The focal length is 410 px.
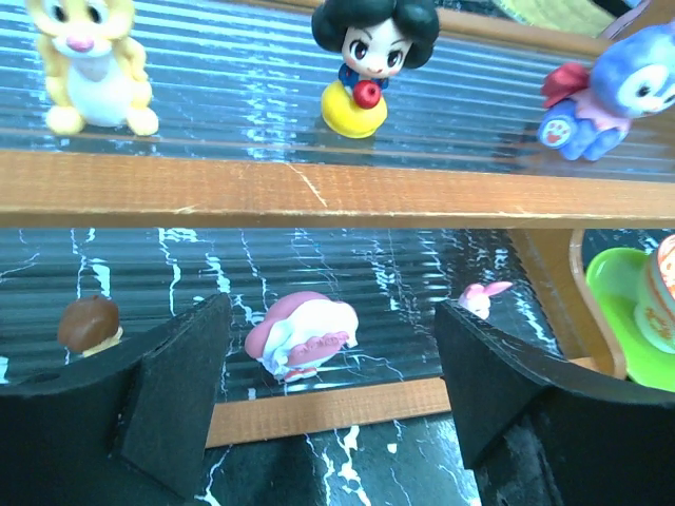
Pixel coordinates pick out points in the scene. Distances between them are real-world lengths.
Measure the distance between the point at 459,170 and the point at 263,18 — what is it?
0.371 feet

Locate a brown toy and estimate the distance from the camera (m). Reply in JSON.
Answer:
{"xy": [90, 322], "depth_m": 0.174}

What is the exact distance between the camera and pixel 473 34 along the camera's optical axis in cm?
22.4

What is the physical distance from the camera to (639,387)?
0.07m

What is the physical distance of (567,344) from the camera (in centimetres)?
31.1

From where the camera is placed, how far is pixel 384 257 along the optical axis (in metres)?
0.32

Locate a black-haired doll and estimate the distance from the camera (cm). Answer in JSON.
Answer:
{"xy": [375, 53], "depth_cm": 12.7}

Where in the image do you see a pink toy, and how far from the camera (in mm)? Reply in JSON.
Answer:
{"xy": [303, 336], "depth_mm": 192}

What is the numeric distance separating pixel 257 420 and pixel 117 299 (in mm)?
117

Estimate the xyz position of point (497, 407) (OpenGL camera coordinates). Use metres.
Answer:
(0.036, -0.035, -0.094)

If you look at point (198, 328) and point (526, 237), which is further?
point (526, 237)

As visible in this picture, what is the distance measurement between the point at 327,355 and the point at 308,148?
0.11m

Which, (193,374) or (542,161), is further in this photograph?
(542,161)

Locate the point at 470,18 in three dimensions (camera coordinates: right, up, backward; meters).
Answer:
(0.073, 0.132, -0.224)

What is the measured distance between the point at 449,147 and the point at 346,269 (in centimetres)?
15.5

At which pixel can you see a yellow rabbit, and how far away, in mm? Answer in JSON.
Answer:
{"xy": [90, 64], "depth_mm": 108}

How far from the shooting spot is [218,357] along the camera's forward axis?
0.14 meters

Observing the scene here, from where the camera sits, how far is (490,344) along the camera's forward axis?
0.330ft

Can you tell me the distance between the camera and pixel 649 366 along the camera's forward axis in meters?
0.32

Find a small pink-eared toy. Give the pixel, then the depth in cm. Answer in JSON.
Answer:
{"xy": [483, 298], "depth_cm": 24.6}

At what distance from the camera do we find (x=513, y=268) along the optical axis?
0.35m

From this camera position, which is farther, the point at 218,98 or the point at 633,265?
the point at 633,265
